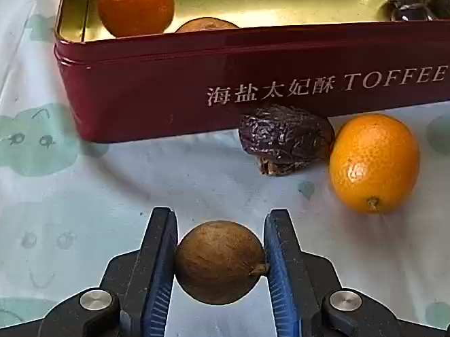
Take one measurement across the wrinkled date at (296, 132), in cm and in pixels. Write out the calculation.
Physical size ≈ 3.4 cm
Endpoints: (244, 150), (329, 122)
Apparent size = sqrt((329 - 244)^2 + (150 - 122)^2) = 89 px
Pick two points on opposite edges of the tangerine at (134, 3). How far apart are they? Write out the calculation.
Physical size ≈ 4.1 cm
Endpoints: (96, 6), (174, 0)
Apparent size = sqrt((174 - 96)^2 + (6 - 0)^2) = 78 px
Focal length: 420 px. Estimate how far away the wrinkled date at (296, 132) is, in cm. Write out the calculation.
Distance from the camera = focal length * physical size / apparent size = 420 * 3.4 / 89 = 16.0 cm
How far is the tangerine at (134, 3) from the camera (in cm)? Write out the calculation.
Distance from the camera = focal length * physical size / apparent size = 420 * 4.1 / 78 = 22.1 cm
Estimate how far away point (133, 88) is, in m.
0.160
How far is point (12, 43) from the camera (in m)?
0.230
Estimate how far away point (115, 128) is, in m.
0.172
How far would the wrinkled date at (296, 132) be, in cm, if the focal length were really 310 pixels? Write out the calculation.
Distance from the camera = focal length * physical size / apparent size = 310 * 3.4 / 89 = 11.8 cm
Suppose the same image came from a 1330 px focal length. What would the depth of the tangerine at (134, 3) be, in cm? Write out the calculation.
Distance from the camera = focal length * physical size / apparent size = 1330 * 4.1 / 78 = 69.9 cm
